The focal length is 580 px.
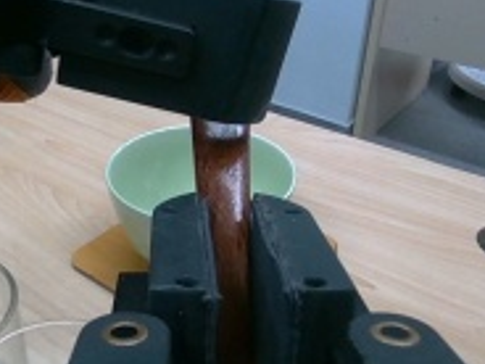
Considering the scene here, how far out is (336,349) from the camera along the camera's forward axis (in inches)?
2.90

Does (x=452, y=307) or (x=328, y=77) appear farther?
(x=328, y=77)

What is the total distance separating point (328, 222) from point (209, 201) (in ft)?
1.159

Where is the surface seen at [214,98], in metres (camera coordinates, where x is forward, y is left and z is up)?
(0.104, 0.005, 0.015)

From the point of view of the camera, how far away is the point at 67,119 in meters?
0.568

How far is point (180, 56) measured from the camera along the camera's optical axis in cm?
9.9

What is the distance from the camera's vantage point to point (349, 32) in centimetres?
162.6

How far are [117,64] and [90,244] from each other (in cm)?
31.6

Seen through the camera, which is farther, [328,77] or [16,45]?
[328,77]

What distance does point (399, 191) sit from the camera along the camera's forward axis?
1.591ft

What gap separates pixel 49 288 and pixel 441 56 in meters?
1.394

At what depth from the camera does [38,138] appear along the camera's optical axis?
533 millimetres

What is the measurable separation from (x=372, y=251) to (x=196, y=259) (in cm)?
35.1

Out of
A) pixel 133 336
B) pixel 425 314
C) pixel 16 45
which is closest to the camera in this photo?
pixel 133 336

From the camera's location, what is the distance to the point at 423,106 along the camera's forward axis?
2056 millimetres

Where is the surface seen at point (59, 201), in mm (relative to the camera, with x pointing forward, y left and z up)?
(445, 147, -16)

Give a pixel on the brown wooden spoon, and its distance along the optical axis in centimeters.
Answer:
(222,172), 9.8 centimeters

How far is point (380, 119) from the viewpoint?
1871 millimetres
